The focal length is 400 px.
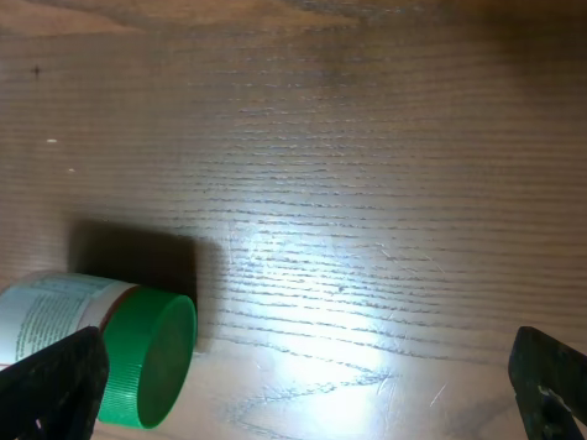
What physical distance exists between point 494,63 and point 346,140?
0.230 feet

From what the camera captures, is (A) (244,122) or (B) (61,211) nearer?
(A) (244,122)

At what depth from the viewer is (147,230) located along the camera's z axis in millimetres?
224

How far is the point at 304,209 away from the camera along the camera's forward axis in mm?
202

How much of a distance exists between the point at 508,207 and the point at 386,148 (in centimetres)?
6.3

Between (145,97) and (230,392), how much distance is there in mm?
178

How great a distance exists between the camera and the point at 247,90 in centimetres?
18.9

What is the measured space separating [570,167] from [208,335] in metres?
0.206

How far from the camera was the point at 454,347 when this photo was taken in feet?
0.693

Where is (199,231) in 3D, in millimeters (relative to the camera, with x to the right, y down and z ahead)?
(-50, 6, 218)

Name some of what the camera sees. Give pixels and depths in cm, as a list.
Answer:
- brown wooden counter (407, 182): 18.9 cm
- green plastic cap (146, 360): 18.0 cm

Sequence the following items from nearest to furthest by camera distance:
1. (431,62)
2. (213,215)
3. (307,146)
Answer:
(431,62)
(307,146)
(213,215)

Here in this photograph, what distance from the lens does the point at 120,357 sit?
0.582ft

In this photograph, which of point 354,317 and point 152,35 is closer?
point 152,35

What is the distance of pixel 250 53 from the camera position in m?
0.183

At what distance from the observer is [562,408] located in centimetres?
7.4

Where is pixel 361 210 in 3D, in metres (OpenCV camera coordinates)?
(0.034, -0.005, 0.197)

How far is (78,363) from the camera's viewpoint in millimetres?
90
